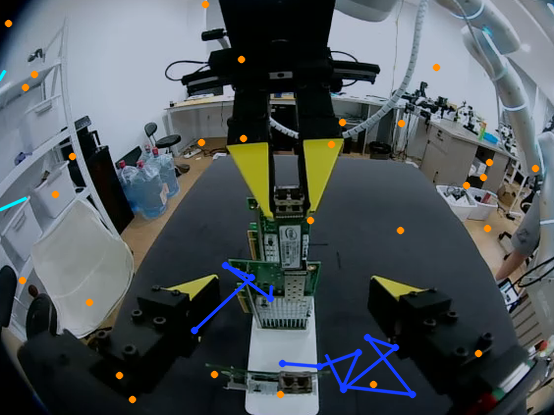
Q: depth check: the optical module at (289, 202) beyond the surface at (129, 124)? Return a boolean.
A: False
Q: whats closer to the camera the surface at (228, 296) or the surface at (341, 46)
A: Between the surface at (228, 296) and the surface at (341, 46), the one more in the foreground is the surface at (228, 296).
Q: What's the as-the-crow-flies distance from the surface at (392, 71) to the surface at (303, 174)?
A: The vector from the surface at (392, 71) to the surface at (303, 174) has a length of 3068mm.
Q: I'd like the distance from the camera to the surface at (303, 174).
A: The surface at (303, 174) lies at roughly 123mm from the camera.
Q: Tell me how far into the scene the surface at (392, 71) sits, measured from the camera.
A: The estimated depth of the surface at (392, 71) from the camera is 2035mm.
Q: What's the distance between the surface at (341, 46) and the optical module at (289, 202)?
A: In the real scene, the surface at (341, 46) and the optical module at (289, 202) are separated by 2973mm, point to point.
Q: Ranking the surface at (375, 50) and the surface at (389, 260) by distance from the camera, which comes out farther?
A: Of the surface at (375, 50) and the surface at (389, 260), the more remote from the camera is the surface at (375, 50).
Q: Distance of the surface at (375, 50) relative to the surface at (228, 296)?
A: In the real scene, the surface at (228, 296) and the surface at (375, 50) are separated by 3094mm, point to point.
